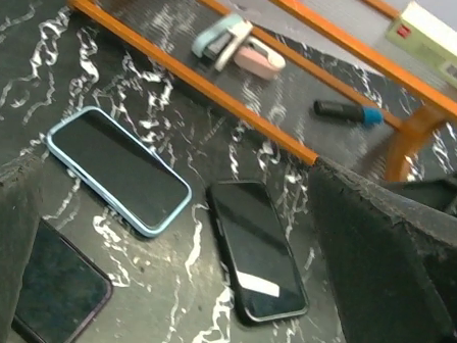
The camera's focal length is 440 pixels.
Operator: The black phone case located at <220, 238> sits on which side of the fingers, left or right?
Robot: right
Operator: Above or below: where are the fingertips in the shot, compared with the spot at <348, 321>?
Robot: above
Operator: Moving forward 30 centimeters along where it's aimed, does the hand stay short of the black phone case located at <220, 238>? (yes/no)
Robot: no
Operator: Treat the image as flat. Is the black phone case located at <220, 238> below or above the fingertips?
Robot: below
